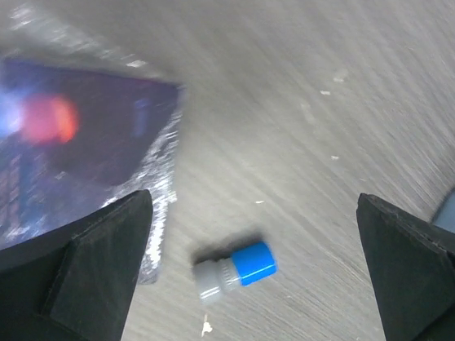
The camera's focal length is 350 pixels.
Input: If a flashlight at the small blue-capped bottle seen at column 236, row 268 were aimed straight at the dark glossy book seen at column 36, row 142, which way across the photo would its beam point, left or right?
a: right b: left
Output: b
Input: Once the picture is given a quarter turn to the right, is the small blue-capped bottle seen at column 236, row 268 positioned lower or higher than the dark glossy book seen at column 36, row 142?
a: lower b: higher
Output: a
